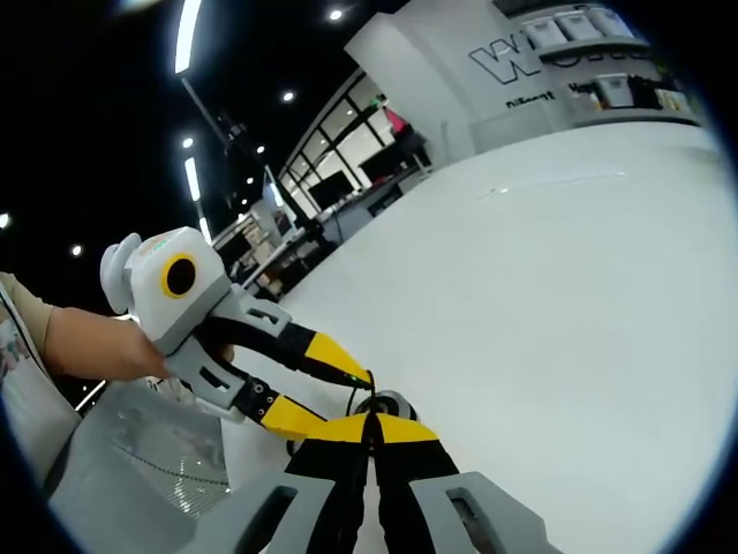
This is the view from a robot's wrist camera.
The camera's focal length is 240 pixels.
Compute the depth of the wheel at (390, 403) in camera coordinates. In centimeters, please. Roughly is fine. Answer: 14
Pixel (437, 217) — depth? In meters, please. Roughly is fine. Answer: 0.44
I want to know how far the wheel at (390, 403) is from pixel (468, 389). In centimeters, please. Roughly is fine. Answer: 5
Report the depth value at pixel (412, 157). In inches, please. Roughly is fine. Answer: 83
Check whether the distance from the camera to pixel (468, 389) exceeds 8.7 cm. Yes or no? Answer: yes
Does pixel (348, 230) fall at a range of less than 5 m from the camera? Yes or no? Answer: yes
